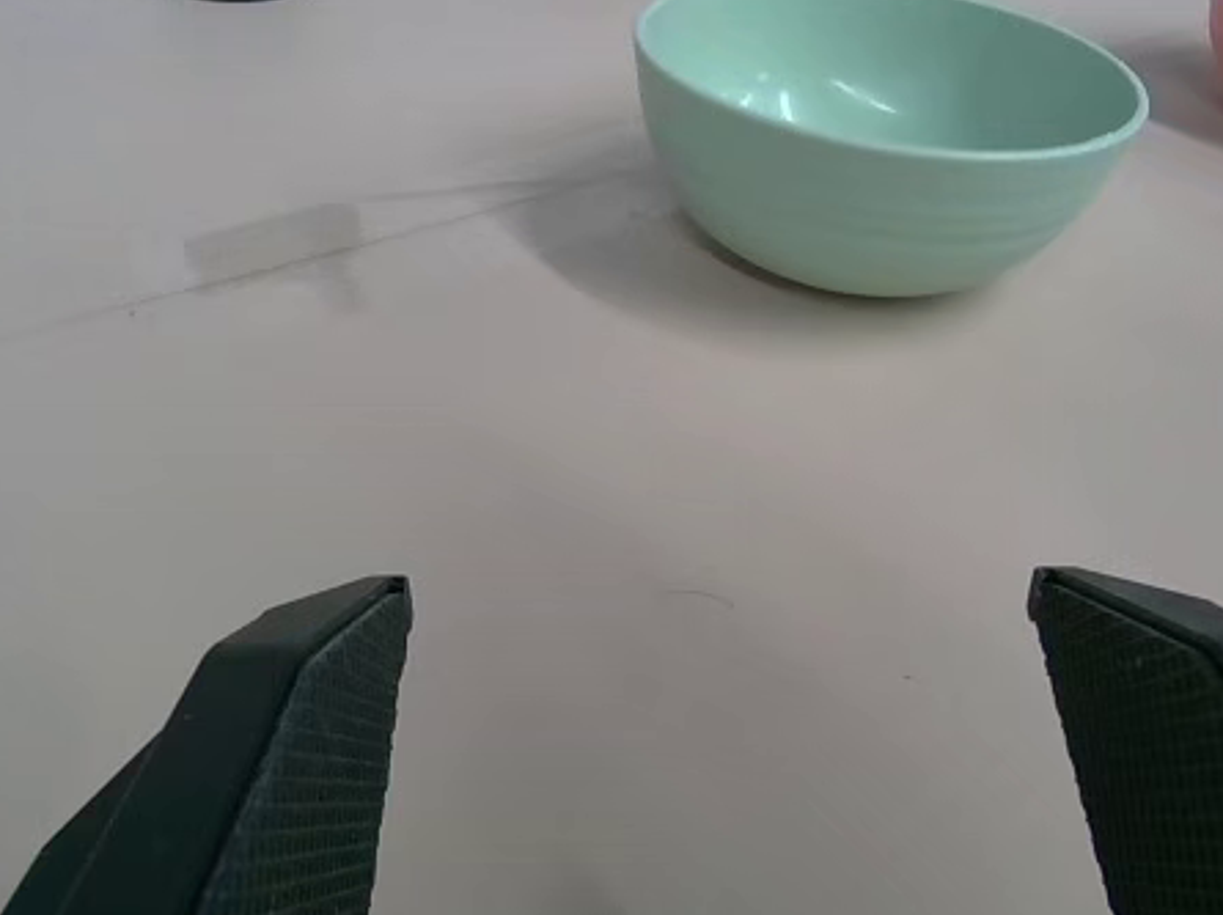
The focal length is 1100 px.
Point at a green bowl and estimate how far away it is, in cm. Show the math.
Pixel: (839, 174)
Edge pixels: (645, 108), (1108, 170)
Size in pixels = sqrt((1108 - 645)**2 + (170 - 108)**2) = 467 px
True size ~ 11.5 cm
Depth = focal length * true size / size in pixels = 1100 * 11.5 / 467 = 27.1 cm
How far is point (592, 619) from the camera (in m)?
0.21
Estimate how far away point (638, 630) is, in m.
0.21
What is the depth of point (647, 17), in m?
0.30
